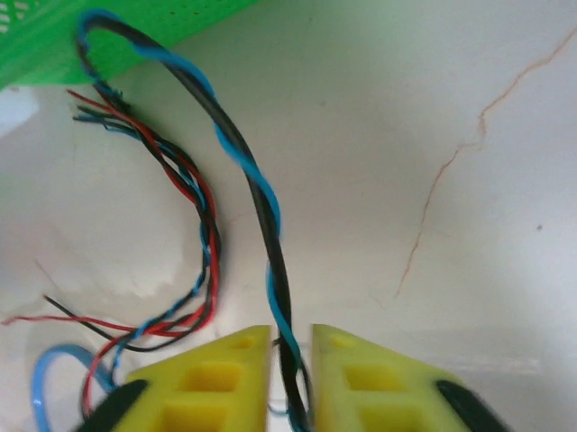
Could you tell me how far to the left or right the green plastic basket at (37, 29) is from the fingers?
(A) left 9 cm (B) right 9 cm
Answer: A
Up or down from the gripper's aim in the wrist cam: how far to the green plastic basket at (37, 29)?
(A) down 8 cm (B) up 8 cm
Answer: B
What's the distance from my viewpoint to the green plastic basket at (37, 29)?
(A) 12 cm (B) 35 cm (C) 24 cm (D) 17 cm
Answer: A
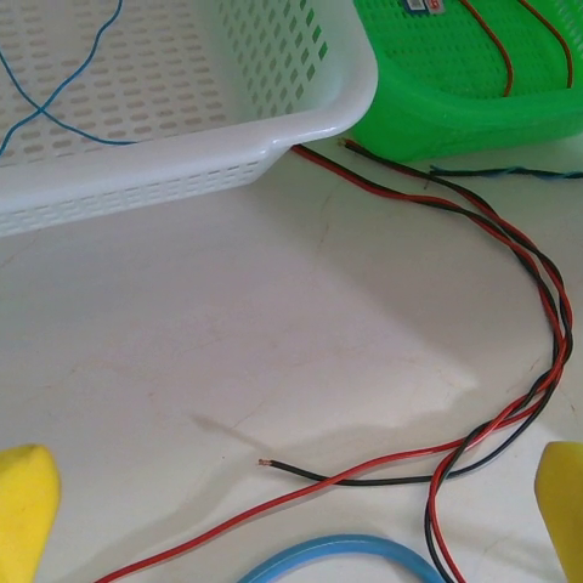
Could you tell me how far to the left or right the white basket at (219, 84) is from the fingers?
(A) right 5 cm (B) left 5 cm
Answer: B
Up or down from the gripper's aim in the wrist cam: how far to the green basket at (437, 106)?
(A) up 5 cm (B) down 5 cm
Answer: A
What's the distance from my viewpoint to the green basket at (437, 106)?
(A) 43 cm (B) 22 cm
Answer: B
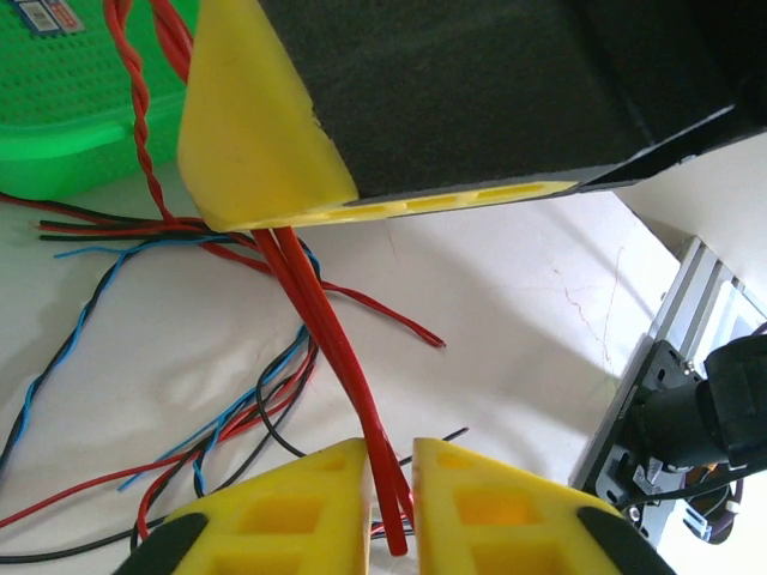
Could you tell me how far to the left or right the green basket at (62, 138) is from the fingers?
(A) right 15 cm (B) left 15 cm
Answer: B
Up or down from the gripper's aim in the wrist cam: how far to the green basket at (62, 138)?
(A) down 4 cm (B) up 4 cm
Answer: B
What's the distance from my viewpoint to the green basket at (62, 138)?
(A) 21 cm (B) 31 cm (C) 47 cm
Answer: A
